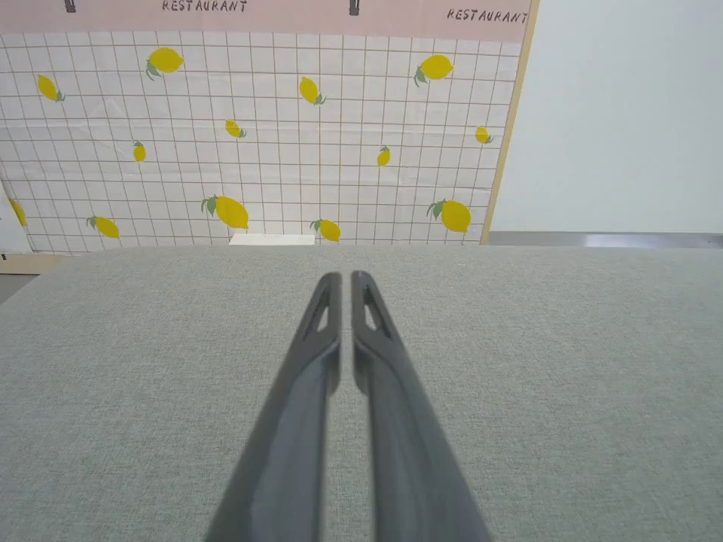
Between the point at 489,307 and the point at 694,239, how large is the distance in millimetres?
1395

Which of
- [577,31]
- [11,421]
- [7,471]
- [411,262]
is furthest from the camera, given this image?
[577,31]

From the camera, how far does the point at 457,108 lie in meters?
0.87

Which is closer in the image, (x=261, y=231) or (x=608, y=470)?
(x=608, y=470)

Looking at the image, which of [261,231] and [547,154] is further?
[547,154]

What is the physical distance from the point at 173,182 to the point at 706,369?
99.9cm

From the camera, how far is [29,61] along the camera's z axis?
0.72 meters

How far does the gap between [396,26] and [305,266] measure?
2.097 ft

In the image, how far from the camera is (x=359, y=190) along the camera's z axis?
0.95 m

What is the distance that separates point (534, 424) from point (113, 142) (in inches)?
39.47

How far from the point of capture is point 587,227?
1264 mm

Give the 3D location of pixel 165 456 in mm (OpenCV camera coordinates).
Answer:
(-117, 111, 214)

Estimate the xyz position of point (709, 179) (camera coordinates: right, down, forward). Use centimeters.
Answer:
(110.5, -29.1, 120.4)

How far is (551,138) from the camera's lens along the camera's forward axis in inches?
42.89

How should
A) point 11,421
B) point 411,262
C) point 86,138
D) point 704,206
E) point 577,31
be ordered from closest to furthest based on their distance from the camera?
point 11,421, point 411,262, point 86,138, point 577,31, point 704,206

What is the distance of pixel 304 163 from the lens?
90.1 cm

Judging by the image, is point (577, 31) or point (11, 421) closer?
point (11, 421)

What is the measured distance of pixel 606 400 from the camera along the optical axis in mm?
267

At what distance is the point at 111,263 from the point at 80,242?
0.74m

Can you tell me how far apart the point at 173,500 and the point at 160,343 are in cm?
13.5

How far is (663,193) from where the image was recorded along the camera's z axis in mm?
1217

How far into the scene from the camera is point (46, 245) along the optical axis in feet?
3.15

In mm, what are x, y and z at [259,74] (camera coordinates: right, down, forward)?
(-225, -436, 787)
